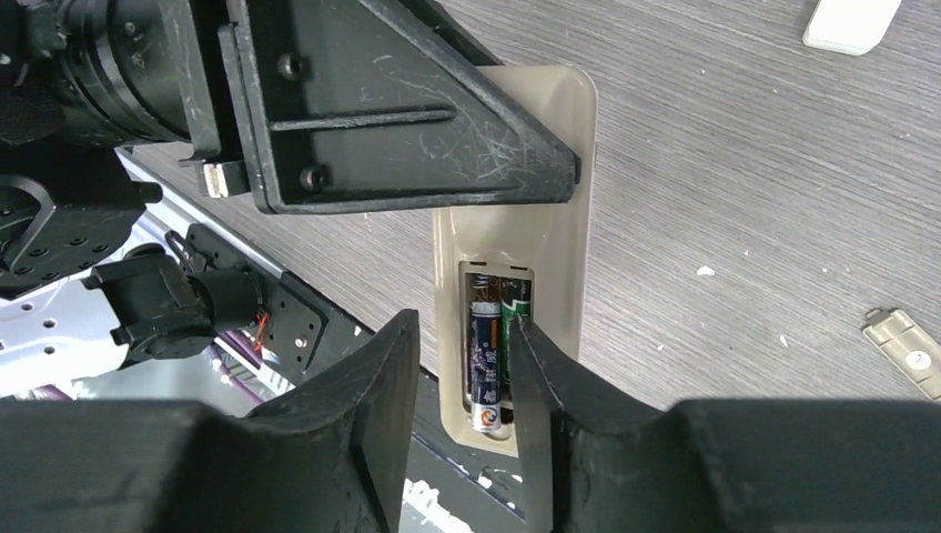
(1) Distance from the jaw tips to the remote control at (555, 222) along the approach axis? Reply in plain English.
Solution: Along the tool axis, the remote control at (555, 222) sits beyond the tool tip by 1.5 cm.
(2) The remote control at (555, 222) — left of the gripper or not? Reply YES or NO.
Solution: NO
